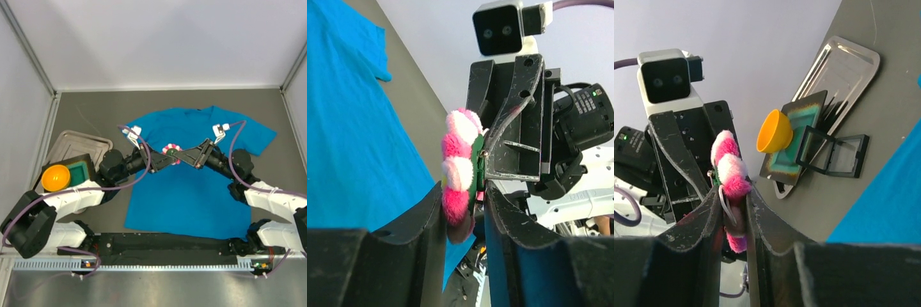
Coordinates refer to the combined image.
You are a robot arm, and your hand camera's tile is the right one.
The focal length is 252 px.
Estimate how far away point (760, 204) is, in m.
0.111
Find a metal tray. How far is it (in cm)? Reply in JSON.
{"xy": [844, 64], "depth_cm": 52.4}
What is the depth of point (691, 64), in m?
0.233
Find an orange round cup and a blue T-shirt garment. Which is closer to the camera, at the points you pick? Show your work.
Orange round cup: at (774, 131), depth ≈ 56.5 cm
Blue T-shirt garment: at (901, 205), depth ≈ 29.5 cm
Compare the depths: 29.5 < 56.5
Closer to the camera: blue T-shirt garment
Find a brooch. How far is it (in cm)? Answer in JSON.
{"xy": [728, 168], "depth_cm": 12.8}
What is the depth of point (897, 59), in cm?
38.6
